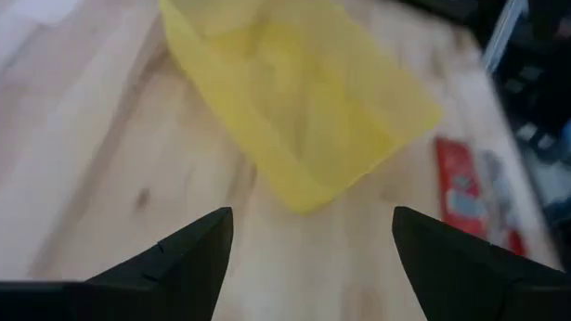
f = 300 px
estimated depth of the spot at column 208, row 211: 0.244 meters
depth of the spot at column 63, row 205: 0.215 meters
depth order the spot at column 500, row 190 vs the spot at column 139, row 142 - farther: the spot at column 500, row 190
